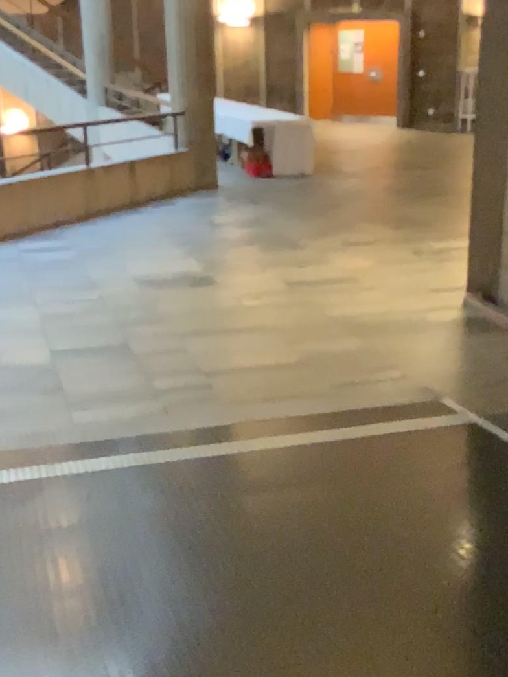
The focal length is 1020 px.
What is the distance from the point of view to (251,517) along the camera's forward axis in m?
3.70

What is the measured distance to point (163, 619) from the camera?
9.75ft

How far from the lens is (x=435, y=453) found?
4291mm

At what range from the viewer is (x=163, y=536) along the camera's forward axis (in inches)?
140

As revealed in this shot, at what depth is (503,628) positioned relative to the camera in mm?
2817

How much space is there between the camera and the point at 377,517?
3646 mm

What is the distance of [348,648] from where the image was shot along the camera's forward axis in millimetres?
2761
